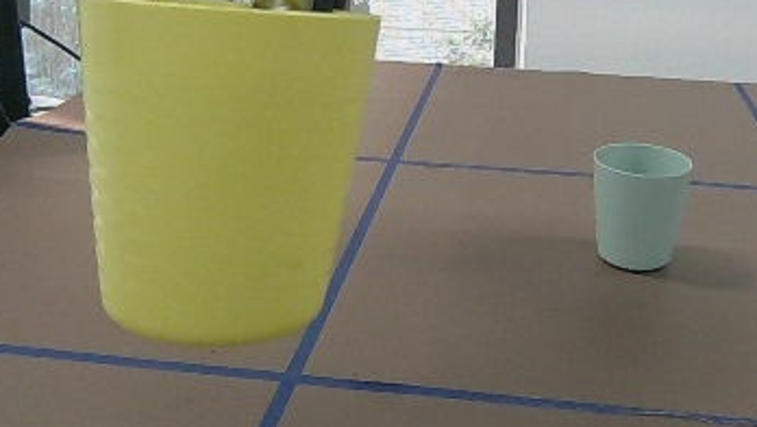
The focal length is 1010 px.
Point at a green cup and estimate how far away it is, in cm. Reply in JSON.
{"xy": [638, 179], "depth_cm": 76.1}
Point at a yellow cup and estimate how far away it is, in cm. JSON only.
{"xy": [222, 105], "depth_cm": 24.2}
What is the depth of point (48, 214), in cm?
84.3
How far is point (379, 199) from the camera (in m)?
0.90
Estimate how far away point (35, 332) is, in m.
0.66
